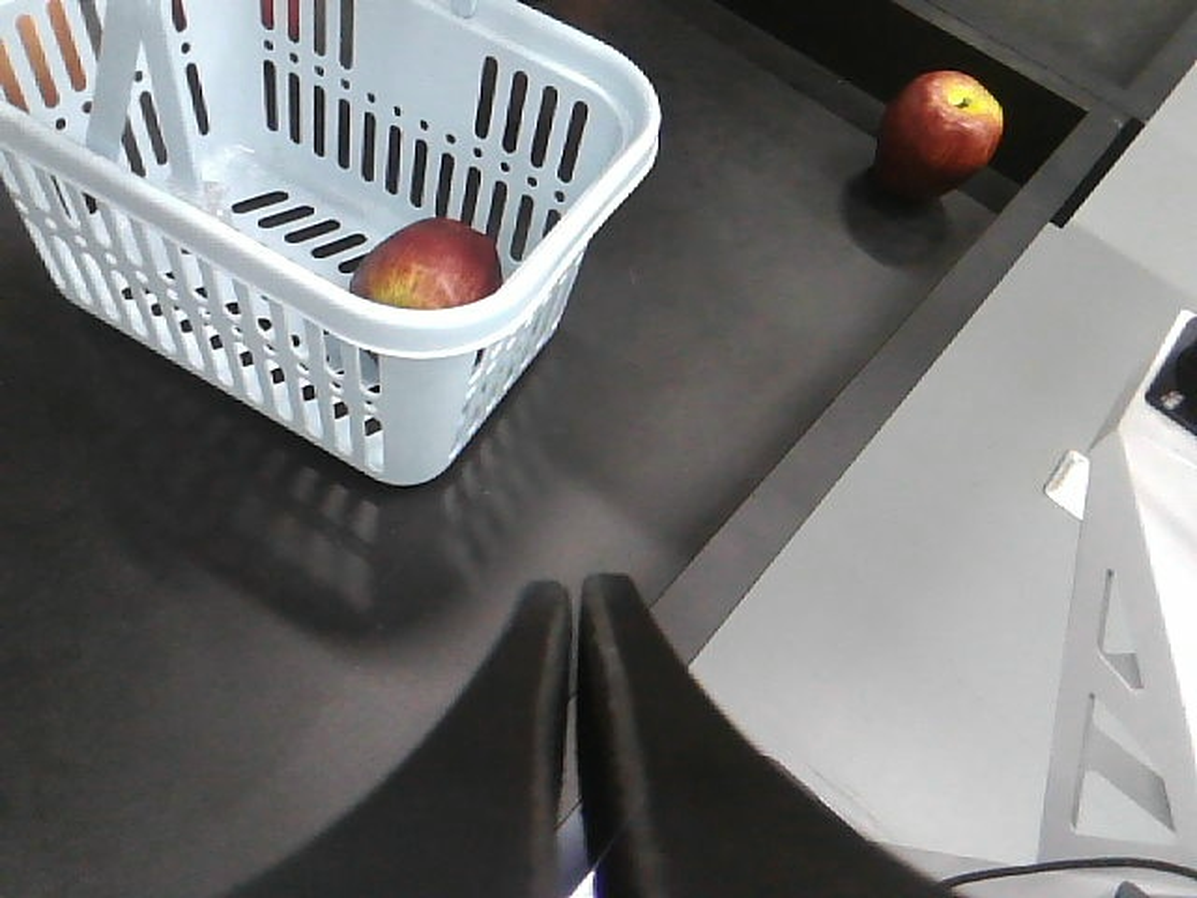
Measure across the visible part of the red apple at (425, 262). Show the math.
True size: about 6.5 cm
Edges: (361, 262), (498, 262)
Size in pixels = 498 - 361 = 137 px
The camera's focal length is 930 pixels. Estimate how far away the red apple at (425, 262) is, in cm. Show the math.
Depth = focal length * true size / size in pixels = 930 * 6.5 / 137 = 44.1 cm
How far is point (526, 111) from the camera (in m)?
0.446
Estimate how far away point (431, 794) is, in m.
0.071
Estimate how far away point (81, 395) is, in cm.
44.7
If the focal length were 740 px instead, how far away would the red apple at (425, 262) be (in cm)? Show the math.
Depth = focal length * true size / size in pixels = 740 * 6.5 / 137 = 35.1 cm
